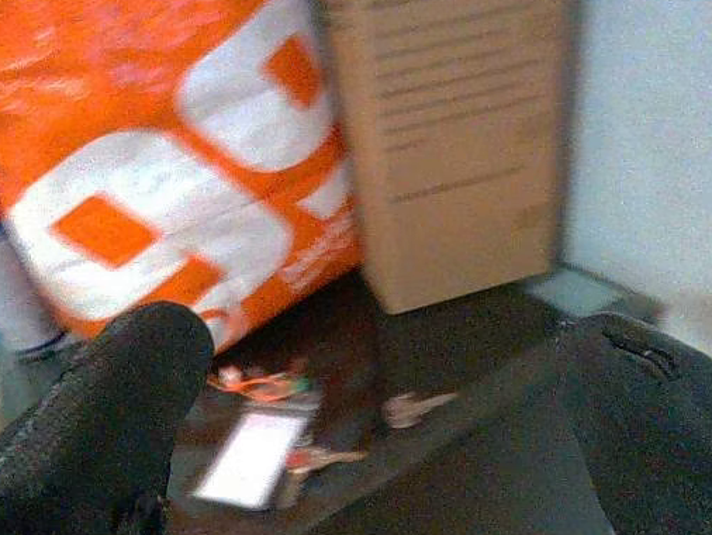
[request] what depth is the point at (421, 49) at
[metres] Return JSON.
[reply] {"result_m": 0.437}
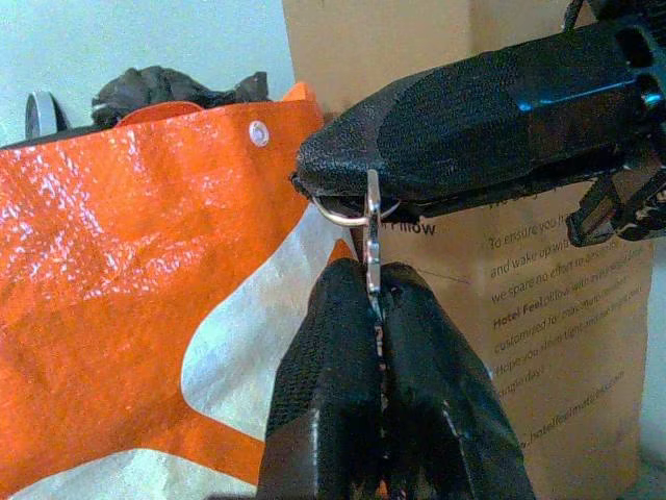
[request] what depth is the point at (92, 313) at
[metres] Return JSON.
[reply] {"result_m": 0.160}
